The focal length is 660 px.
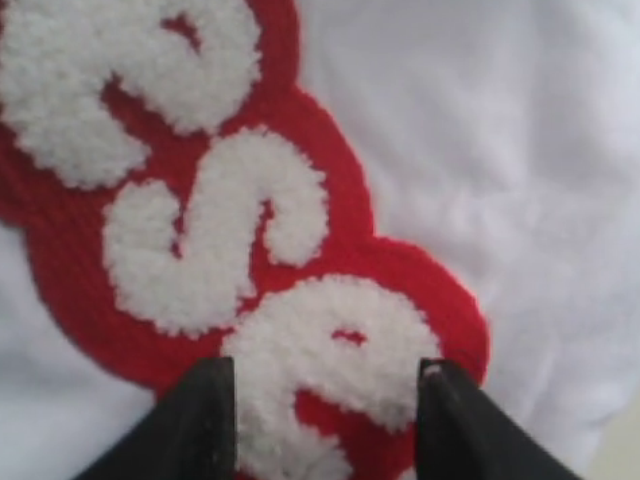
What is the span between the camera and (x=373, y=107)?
141 mm

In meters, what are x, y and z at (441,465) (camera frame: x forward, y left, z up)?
(0.101, -0.018, -0.034)

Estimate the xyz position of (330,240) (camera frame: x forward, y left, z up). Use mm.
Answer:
(134, -2, 0)

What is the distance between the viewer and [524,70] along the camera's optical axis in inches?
6.19

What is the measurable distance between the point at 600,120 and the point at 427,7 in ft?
0.17

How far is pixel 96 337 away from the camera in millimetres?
118

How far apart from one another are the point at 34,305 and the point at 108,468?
46 mm

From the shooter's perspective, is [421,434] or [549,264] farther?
[549,264]

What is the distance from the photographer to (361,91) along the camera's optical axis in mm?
140

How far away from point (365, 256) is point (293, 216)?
0.02 metres

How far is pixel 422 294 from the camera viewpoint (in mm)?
135

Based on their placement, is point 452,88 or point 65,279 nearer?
point 65,279

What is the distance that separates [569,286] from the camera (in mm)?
144

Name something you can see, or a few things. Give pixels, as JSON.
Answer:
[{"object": "logo", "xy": [193, 205]}]

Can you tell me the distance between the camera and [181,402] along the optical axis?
9.8 centimetres

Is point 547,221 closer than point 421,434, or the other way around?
point 421,434

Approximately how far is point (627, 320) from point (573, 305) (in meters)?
0.01

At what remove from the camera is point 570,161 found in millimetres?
153
